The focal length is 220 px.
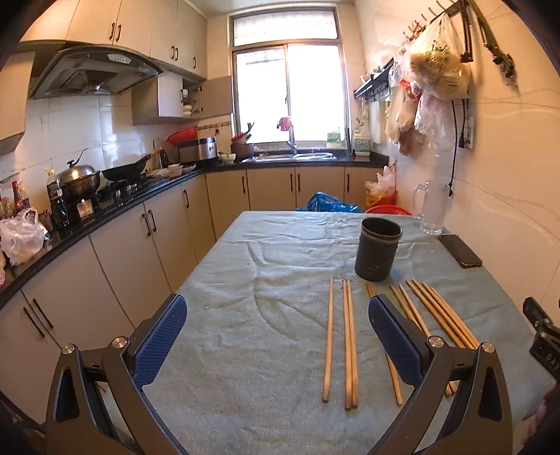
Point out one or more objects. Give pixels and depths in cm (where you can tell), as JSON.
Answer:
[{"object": "wok", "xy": [128, 170], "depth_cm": 103.9}, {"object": "sink", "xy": [291, 156]}, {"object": "range hood", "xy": [95, 72]}, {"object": "window", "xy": [289, 95]}]

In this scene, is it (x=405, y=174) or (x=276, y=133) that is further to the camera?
(x=276, y=133)

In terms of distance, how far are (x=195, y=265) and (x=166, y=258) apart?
36.8 cm

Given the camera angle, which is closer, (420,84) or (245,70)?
(420,84)

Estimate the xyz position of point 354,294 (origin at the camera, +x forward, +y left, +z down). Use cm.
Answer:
(35.0, -13.3, 10.7)

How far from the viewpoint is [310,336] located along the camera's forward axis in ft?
0.908

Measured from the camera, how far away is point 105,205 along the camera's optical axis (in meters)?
0.830

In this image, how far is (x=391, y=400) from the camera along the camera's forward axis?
165 mm

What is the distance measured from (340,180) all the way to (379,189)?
0.340 meters

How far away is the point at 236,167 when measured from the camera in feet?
5.195

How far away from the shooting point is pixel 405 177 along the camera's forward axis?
3.636 feet

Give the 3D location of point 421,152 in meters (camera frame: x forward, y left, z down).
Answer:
(0.879, -0.739, -0.417)

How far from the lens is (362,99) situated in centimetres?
156.8

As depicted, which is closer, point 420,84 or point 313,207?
point 420,84

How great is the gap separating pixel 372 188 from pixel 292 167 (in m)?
0.592

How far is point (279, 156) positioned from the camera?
74.62 inches

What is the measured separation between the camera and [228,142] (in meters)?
2.003

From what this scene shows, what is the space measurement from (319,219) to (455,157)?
622mm
